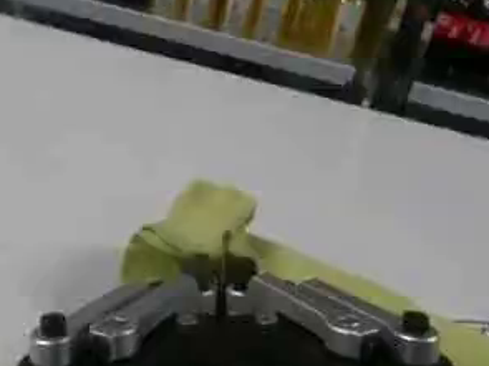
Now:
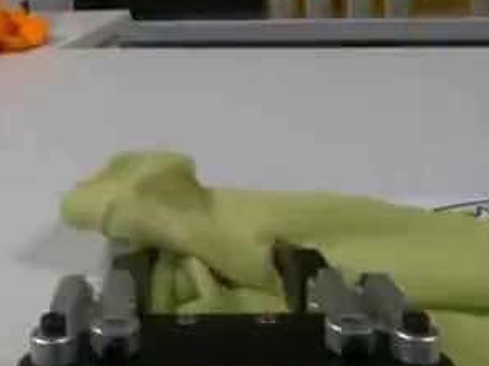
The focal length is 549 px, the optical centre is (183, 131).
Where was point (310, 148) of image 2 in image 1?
[90, 143]
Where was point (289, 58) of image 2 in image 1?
[126, 57]
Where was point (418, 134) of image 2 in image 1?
[191, 152]
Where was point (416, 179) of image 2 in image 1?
[163, 190]
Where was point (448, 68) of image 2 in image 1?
[257, 100]
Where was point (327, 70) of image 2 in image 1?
[153, 76]
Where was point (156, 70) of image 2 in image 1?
out of view
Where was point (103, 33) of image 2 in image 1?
out of view
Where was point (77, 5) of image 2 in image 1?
out of view
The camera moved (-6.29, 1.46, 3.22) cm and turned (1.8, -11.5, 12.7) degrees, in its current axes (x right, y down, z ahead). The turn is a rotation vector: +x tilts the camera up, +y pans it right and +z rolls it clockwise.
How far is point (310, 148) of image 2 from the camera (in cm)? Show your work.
Match in image 1: (90, 143)
Lens distortion: small
Without the rotation = (90, 143) rotated by (-1.8, 11.5, -12.7) degrees = (207, 168)
Parallax in x = 207 - 310 = -103 px
Pixels from centre = 207 - 183 = 24 px
Depth = (focal length × move right - pixels from centre × move ahead) / parallax = (549 × (-6.29) - 24 × 3.22) / (-103) = (-3453.21 - 77.28) / (-103) = -3530.49 / (-103) = 34.3 cm
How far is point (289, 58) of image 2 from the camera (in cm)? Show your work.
Match in image 1: (126, 57)
Lens distortion: small
Without the rotation = (126, 57) rotated by (-1.8, 11.5, -12.7) degrees = (223, 77)
Parallax in x = 223 - 289 = -66 px
Pixels from centre = 223 - 183 = 40 px
Depth = (focal length × move right - pixels from centre × move ahead) / parallax = (549 × (-6.29) - 40 × 3.22) / (-66) = (-3453.21 - 128.8) / (-66) = -3582.01 / (-66) = 54.3 cm
